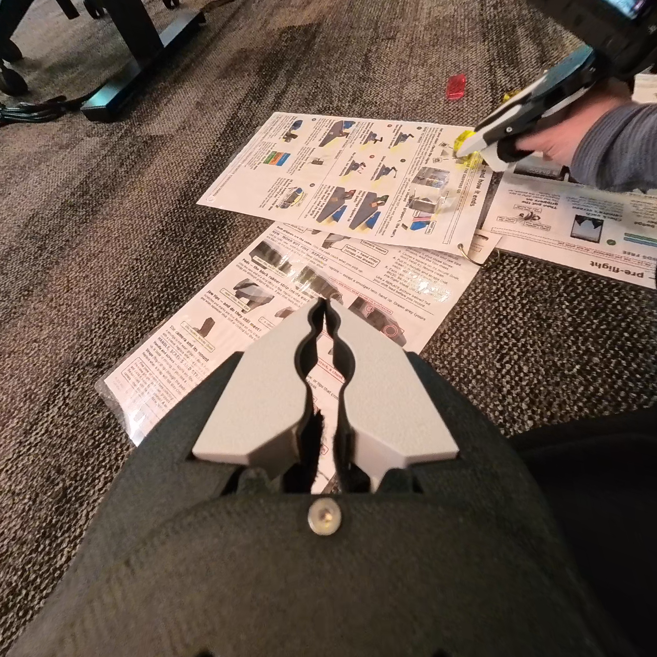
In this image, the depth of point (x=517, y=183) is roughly 377 millimeters.
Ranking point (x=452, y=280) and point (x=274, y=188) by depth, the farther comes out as point (x=274, y=188).
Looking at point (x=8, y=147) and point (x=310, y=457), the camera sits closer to point (x=310, y=457).
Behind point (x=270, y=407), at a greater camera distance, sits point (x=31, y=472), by 220 millimeters.
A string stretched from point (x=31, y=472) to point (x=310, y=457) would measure 306 millimeters.
